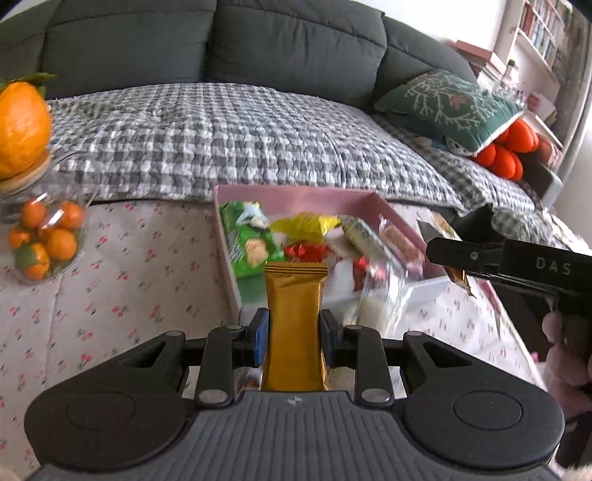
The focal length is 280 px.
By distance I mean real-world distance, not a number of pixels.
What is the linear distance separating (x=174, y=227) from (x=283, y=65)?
635 millimetres

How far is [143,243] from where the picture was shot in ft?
0.98

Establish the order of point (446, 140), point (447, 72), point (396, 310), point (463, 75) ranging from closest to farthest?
point (396, 310) < point (446, 140) < point (447, 72) < point (463, 75)

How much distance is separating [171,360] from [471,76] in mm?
1442

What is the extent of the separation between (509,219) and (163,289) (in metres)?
0.76

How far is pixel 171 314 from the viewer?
0.25 metres

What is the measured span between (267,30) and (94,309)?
0.83m

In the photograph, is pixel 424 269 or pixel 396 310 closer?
pixel 396 310

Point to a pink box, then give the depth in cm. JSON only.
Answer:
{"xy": [296, 191], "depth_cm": 37.7}

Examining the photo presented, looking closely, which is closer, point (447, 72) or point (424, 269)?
point (424, 269)

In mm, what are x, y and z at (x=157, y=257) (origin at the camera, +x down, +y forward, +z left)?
(7, 289, 157)

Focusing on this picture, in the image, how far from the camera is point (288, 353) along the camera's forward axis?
0.414ft

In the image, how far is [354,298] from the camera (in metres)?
0.23

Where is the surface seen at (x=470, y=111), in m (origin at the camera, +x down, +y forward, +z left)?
(-0.394, 0.586, -0.501)

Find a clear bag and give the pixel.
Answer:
[381,292]

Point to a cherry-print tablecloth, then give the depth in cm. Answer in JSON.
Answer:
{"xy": [122, 296], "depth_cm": 24.5}

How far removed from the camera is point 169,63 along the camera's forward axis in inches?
23.53

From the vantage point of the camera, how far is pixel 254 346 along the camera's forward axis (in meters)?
0.10

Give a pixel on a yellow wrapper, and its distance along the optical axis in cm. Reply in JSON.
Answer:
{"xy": [307, 225], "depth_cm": 30.5}

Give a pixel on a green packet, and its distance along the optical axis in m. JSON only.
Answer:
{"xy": [247, 240], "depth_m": 0.267}

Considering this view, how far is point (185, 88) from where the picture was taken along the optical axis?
0.59m

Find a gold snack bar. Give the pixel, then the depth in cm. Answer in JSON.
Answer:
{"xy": [295, 318], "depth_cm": 13.7}

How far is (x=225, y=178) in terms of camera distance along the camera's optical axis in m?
0.36
